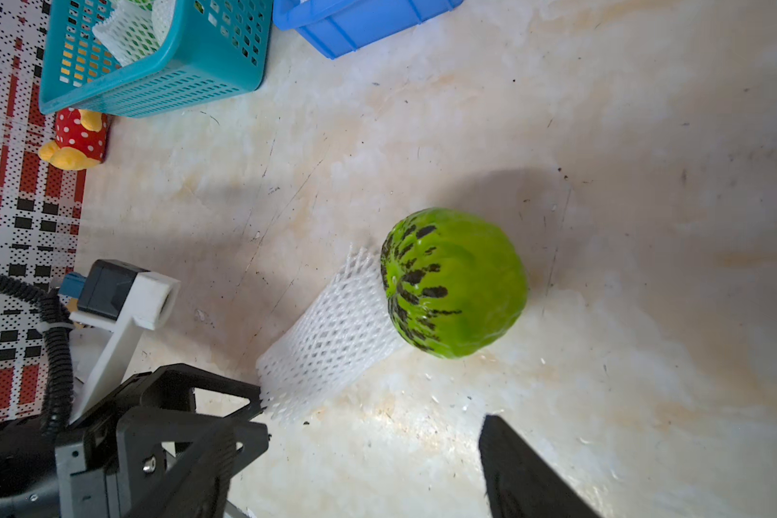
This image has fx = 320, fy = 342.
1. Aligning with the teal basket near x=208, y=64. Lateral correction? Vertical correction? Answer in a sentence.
Adjust 12.5 centimetres to the left and 10.4 centimetres up.
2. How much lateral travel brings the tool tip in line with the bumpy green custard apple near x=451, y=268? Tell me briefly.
Maybe 4.4 centimetres to the right.
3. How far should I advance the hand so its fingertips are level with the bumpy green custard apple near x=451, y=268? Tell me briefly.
Approximately 6.6 centimetres.
